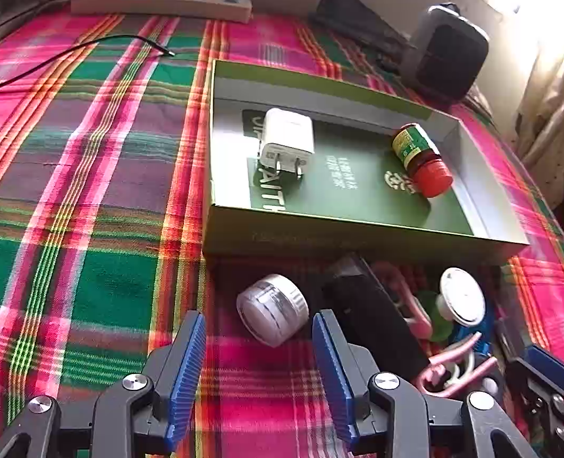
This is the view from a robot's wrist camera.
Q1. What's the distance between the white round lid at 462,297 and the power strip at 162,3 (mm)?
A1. 456

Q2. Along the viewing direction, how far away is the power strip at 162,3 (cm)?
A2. 33.5

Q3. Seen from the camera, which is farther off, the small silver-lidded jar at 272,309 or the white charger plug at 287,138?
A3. white charger plug

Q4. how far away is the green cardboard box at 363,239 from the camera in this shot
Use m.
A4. 0.160

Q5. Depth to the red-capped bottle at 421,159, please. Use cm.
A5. 22.7

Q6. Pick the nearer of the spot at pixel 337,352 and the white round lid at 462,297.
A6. spot at pixel 337,352

